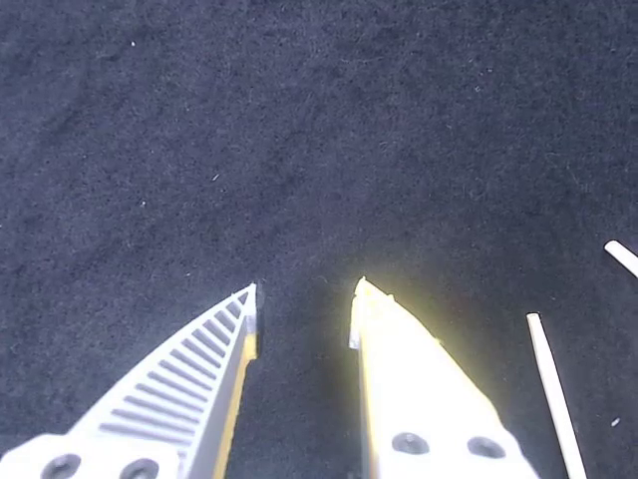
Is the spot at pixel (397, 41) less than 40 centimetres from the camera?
Yes.
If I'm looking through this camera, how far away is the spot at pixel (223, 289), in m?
0.158 metres.
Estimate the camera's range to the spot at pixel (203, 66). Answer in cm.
16.0 centimetres.
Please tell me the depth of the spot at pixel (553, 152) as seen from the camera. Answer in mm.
170 millimetres.
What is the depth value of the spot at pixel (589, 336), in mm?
169 millimetres.
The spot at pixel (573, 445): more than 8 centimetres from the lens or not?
Yes.
